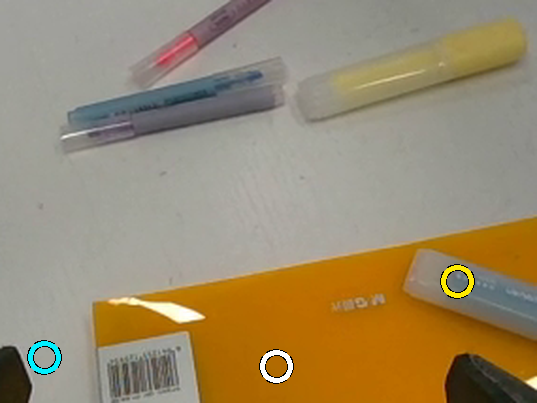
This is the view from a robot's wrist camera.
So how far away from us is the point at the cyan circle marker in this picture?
about 34.0 centimetres
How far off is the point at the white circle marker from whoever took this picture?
about 31.8 centimetres
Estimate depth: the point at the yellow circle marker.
about 31.9 centimetres
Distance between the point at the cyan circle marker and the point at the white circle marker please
about 11.1 centimetres
